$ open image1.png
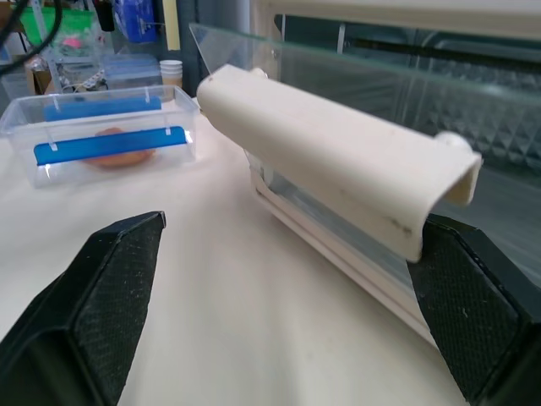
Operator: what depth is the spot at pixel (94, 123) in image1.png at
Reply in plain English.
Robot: Roughly 33.5cm.
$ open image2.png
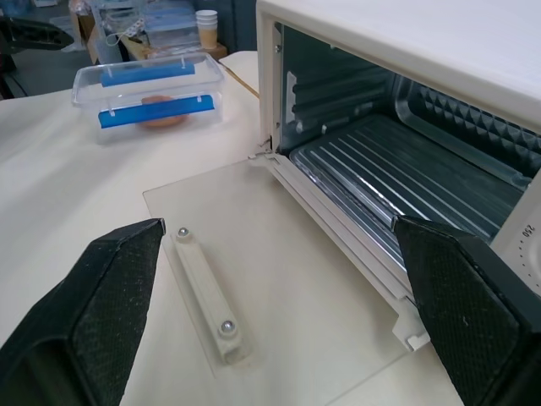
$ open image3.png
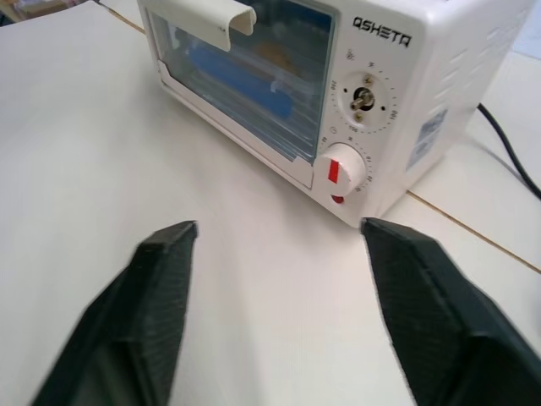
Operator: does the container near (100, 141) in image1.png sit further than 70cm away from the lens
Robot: no
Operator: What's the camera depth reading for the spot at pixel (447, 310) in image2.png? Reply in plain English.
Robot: Close to 7.4cm.
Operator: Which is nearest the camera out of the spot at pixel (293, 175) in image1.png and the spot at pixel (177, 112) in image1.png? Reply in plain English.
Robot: The nearer one is the spot at pixel (293, 175) in image1.png.
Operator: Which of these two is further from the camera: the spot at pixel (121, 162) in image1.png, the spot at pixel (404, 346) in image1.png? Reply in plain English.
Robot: I'd go with the spot at pixel (121, 162) in image1.png.
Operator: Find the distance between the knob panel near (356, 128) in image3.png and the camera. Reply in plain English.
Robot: 21.9cm from the camera.
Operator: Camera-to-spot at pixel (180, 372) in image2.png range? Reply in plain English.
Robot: Roughly 22.8cm.
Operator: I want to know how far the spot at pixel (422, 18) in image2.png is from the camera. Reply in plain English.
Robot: 22.7cm or so.
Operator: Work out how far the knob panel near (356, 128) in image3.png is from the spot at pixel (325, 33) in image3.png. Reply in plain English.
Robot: That's roughly 6.1cm.
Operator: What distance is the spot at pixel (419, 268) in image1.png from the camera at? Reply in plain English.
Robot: The depth is 8.3cm.
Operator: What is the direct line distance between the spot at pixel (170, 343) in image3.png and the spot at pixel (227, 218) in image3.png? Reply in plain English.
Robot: About 24.0cm apart.
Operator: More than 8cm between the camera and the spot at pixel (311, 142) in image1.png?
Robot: yes
